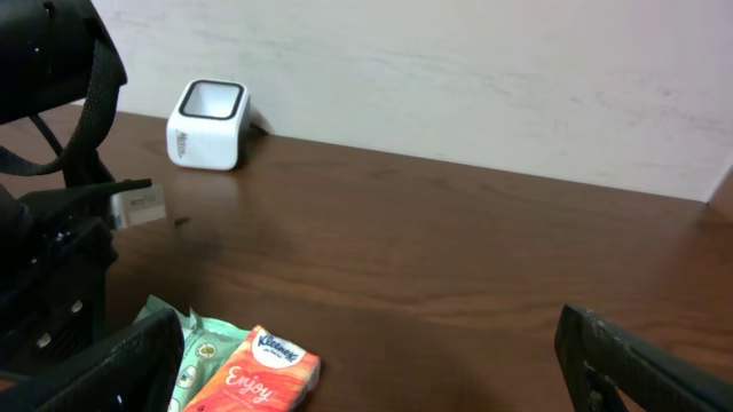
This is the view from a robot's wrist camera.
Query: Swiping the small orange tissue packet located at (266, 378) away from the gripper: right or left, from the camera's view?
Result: left
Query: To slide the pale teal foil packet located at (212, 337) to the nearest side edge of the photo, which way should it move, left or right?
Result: left
